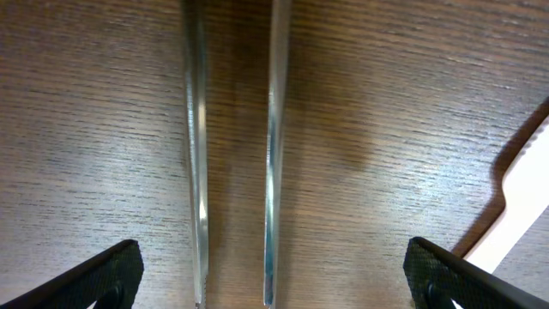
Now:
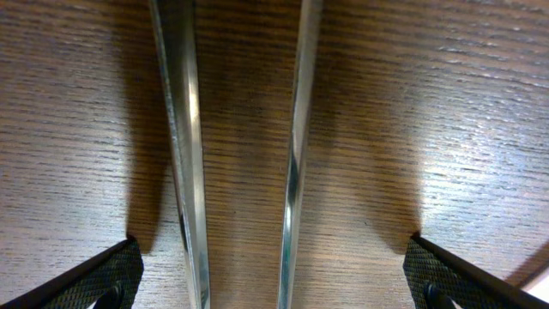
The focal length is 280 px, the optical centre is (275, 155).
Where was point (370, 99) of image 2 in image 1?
[334, 70]
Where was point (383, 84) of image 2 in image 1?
[342, 58]
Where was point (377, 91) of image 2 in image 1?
[339, 63]
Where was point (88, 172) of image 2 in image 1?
[115, 130]
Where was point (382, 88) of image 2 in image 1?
[342, 61]
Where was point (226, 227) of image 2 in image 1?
[224, 182]
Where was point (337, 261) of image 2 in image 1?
[317, 217]
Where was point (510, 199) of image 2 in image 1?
[454, 160]
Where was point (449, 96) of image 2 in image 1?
[393, 69]
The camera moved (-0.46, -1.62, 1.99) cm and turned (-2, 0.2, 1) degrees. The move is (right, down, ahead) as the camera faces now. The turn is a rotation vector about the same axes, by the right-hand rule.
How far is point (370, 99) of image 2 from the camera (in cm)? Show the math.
Match in image 1: (334, 70)
Lens distortion: small
With the camera's turn undone = (334, 70) rotated by (2, -0.2, -1) degrees = (332, 58)
Disparity in y = 58 - 99 = -41 px
Pixels from centre = 58 - 155 = -97 px
Depth = (focal length * move down - pixels from centre * move ahead) / disparity = (280 * (-1.62) - (-97) * 1.99) / (-41) = (-453.6 - (-193.03)) / (-41) = -260.57 / (-41) = 6.4 cm
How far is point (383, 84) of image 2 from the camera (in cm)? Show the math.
Match in image 1: (342, 58)
Lens distortion: small
With the camera's turn undone = (342, 58) rotated by (2, -0.2, -1) degrees = (340, 46)
Disparity in x = 340 - 383 = -43 px
Pixels from centre = 340 - 275 = 65 px
Depth = (focal length * move right - pixels from centre * move ahead) / disparity = (280 * (-0.46) - 65 * 1.99) / (-43) = (-128.8 - 129.35) / (-43) = -258.15 / (-43) = 6.0 cm
